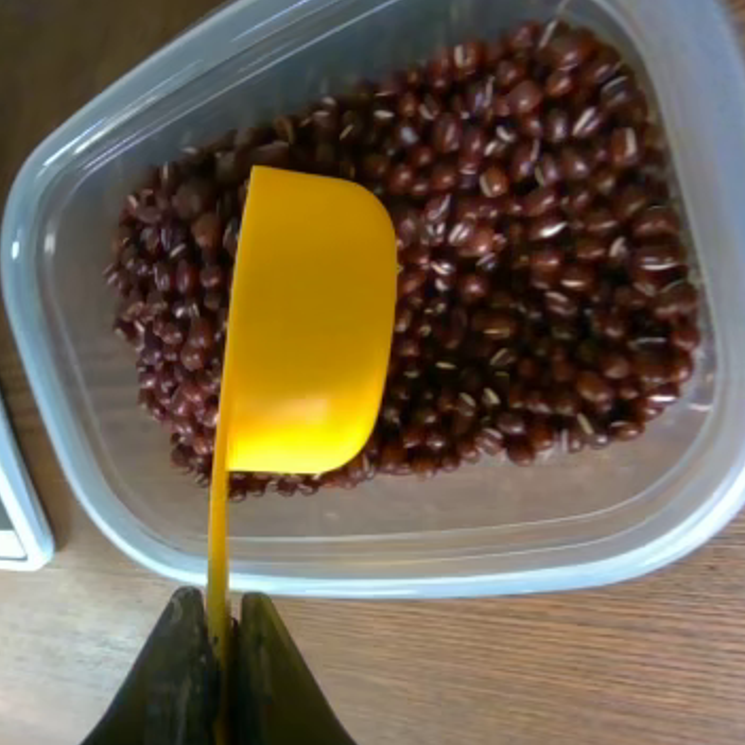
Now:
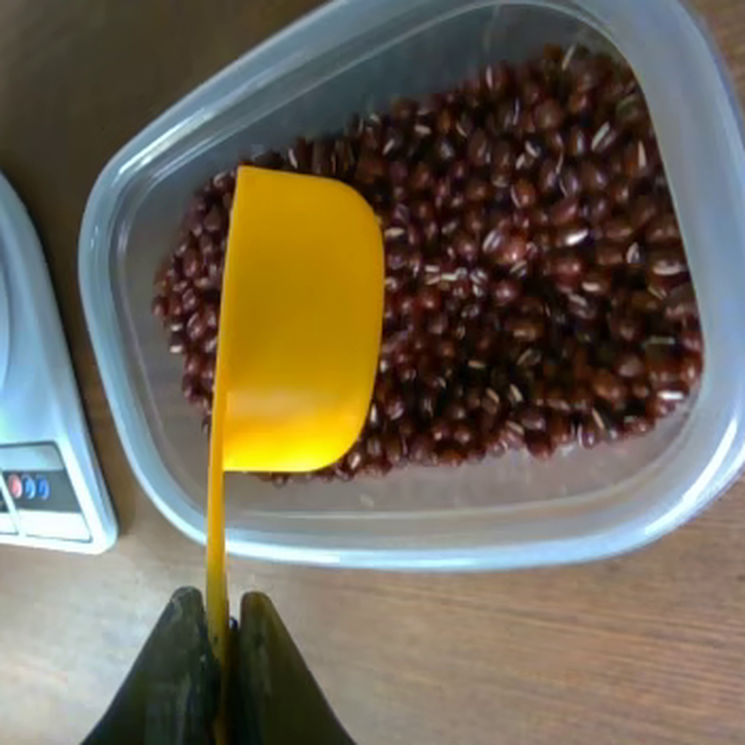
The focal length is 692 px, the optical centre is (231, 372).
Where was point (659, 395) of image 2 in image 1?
[649, 398]
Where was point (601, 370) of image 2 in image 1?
[586, 372]
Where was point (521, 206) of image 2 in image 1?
[491, 196]
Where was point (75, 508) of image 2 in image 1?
[6, 524]
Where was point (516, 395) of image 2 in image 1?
[492, 398]
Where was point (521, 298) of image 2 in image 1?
[490, 294]
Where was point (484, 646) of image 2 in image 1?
[452, 646]
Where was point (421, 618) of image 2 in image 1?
[385, 621]
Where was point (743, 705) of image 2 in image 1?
[713, 691]
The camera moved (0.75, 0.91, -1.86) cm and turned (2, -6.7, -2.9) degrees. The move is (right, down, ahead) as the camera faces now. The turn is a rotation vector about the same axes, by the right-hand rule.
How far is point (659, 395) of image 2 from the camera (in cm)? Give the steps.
Same point in image 1: (649, 398)
Lens distortion: small
Corrected for the turn = (649, 398) rotated by (-2, 6.7, 2.9) degrees = (767, 451)
Parallax in x = 767 - 659 = 108 px
Pixels from centre = 767 - 231 = 536 px
Depth = (focal length * move right - pixels from centre * move ahead) / parallax = (692 * 0.75 - 536 * (-1.86)) / 108 = (519 - (-996.96)) / 108 = 1515.96 / 108 = 14.0 cm
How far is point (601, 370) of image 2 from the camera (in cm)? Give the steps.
Same point in image 1: (586, 372)
Lens distortion: small
Corrected for the turn = (586, 372) rotated by (-2, 6.7, 2.9) degrees = (695, 418)
Parallax in x = 695 - 601 = 94 px
Pixels from centre = 695 - 231 = 464 px
Depth = (focal length * move right - pixels from centre * move ahead) / parallax = (692 * 0.75 - 464 * (-1.86)) / 94 = (519 - (-863.04)) / 94 = 1382.04 / 94 = 14.7 cm
